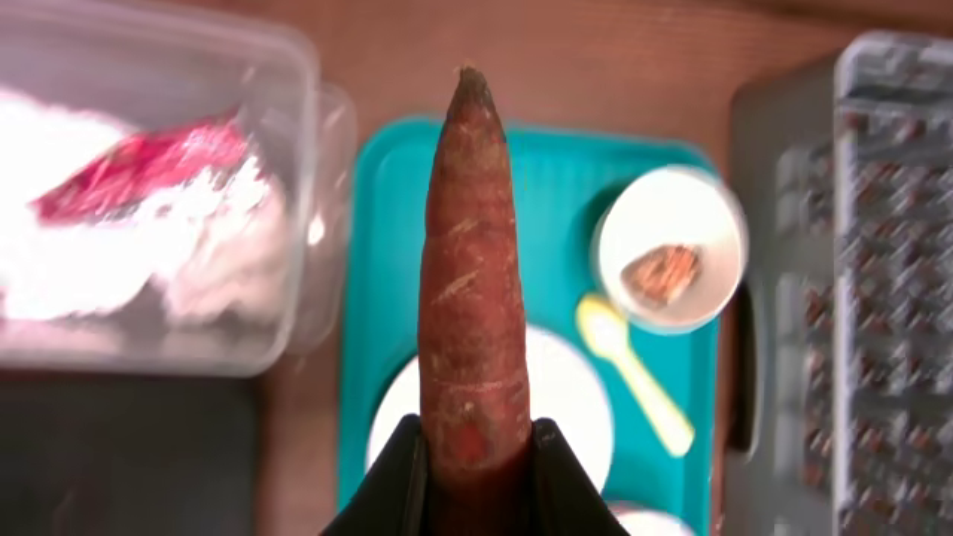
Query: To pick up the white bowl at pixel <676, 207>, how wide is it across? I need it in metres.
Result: 0.122
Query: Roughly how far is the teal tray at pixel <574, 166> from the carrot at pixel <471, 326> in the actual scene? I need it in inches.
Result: 13.4
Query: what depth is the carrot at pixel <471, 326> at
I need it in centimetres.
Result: 8.2
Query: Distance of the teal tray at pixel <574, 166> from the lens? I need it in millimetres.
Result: 399
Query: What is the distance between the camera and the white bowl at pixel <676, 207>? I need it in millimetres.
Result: 385
